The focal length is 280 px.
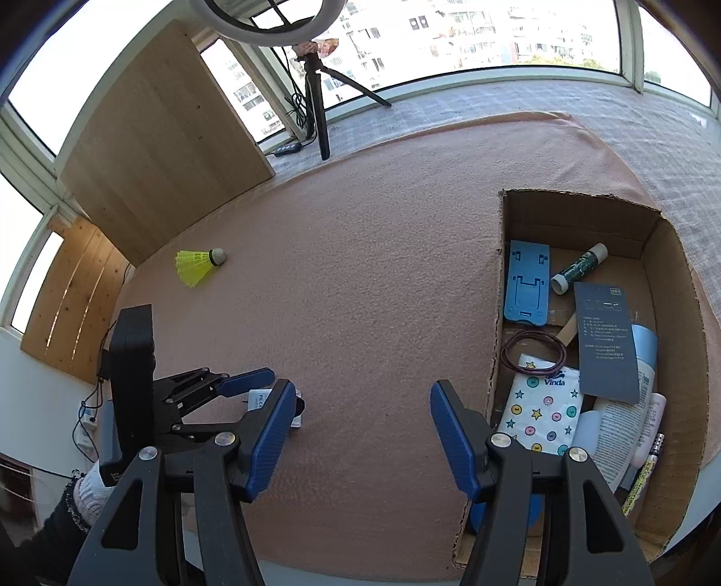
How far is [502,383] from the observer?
0.175 m

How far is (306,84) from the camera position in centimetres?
36.1

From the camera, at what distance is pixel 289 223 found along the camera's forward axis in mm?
369

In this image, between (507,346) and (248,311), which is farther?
(248,311)

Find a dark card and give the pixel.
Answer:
(606, 338)

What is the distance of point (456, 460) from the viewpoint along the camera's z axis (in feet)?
0.253

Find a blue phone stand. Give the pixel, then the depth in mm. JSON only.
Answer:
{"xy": [527, 289], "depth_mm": 194}

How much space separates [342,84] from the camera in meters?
0.438

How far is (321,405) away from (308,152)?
45.4 cm

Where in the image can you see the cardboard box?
[672,343]

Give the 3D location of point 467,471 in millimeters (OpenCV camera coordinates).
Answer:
(31, 46, 67)

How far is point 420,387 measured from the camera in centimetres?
21.1

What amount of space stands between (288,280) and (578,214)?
30.8cm

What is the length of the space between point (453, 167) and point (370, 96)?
27.5cm

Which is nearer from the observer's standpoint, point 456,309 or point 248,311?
point 456,309

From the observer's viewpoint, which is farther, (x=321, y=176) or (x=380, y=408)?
(x=321, y=176)

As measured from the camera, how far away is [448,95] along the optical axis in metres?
0.400

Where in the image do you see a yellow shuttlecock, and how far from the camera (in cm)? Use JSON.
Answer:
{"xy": [198, 266], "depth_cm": 37.7}

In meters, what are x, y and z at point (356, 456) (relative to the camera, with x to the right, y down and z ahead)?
(-0.004, 0.117, 0.205)

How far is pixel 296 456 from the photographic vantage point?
0.731 ft

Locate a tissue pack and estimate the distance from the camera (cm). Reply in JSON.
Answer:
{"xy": [543, 413], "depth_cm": 13.7}

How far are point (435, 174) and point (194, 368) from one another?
15.87 inches
